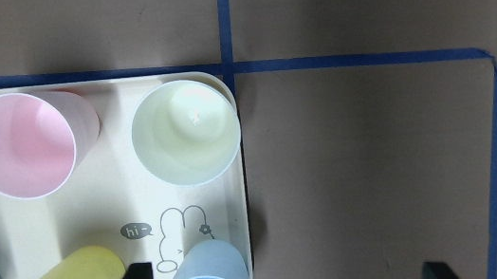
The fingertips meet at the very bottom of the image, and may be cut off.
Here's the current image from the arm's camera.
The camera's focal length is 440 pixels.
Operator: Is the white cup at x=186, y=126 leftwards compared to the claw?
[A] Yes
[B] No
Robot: A
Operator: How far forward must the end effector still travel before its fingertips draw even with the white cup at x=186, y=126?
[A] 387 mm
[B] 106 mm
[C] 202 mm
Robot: C
